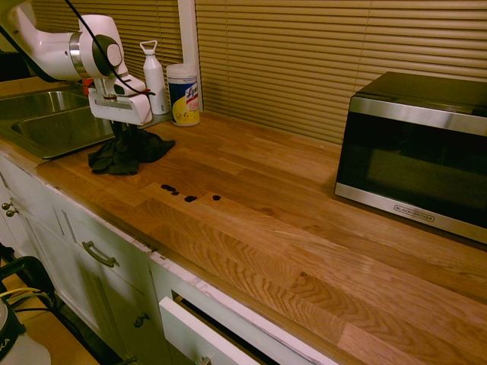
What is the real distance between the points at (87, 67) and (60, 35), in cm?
8.4
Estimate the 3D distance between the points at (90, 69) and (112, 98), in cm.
13.2
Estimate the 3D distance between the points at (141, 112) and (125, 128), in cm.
9.6
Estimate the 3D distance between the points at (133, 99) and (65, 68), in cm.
15.4
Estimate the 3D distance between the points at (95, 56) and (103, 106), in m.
0.213
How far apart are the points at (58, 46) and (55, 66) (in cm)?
4.1
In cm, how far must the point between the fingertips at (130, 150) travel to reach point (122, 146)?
2.4
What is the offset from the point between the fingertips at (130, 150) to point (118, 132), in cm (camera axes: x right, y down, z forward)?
-2.3, -4.8, -3.0
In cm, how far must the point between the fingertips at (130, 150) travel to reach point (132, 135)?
6.3
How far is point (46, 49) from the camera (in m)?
0.618
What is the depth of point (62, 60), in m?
0.625
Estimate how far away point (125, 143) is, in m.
0.877
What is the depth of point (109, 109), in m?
0.808
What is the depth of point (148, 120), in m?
0.782
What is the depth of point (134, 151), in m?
0.861
